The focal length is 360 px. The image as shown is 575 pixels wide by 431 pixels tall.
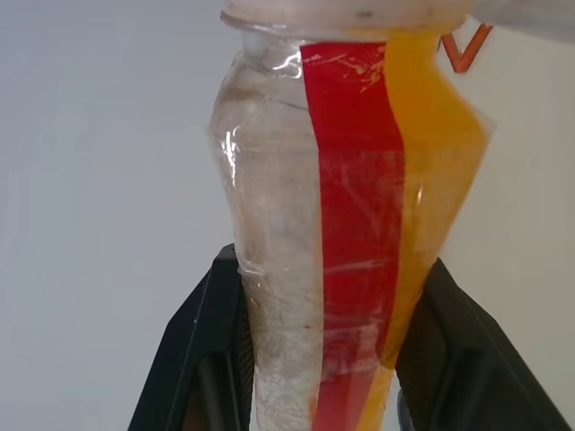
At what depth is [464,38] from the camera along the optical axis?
0.424 metres

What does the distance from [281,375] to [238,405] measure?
0.042 feet

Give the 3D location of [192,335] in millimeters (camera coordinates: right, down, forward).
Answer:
(-17, 21, 62)

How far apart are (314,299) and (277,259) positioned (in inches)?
0.41

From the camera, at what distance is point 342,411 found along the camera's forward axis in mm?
82

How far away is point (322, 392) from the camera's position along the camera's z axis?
7.8 centimetres

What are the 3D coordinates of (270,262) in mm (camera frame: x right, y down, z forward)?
(-3, 8, 65)

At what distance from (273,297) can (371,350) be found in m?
0.023

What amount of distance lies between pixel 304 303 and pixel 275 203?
20 millimetres

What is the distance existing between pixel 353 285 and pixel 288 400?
0.124 feet

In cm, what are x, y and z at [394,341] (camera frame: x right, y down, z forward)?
(2.2, 2.6, 7.2)

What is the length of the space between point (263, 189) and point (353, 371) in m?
0.043

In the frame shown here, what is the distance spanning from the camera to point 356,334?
0.069 m

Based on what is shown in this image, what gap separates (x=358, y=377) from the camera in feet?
0.248

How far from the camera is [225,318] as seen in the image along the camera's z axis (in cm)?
6.4

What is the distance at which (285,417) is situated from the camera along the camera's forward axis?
0.282ft

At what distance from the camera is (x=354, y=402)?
80 mm

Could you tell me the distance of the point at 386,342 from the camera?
0.071 m
